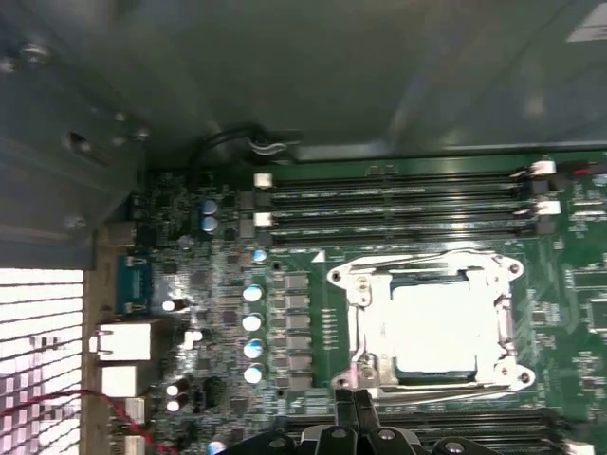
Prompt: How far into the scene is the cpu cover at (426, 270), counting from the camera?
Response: 19.7cm

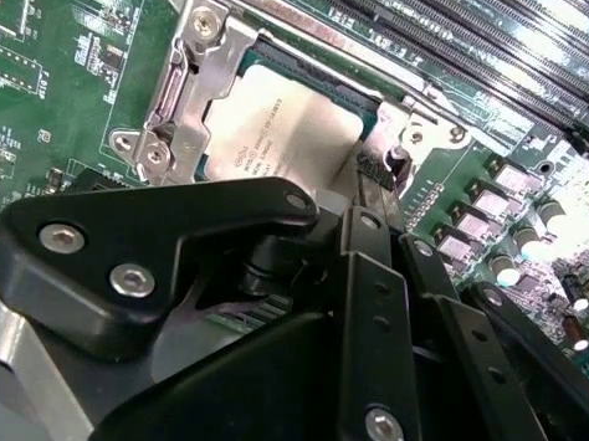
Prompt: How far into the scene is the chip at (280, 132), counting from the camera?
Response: 14.9cm

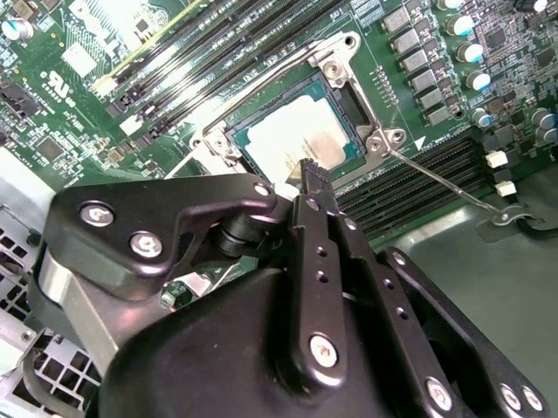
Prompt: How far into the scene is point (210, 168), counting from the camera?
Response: 18.4cm

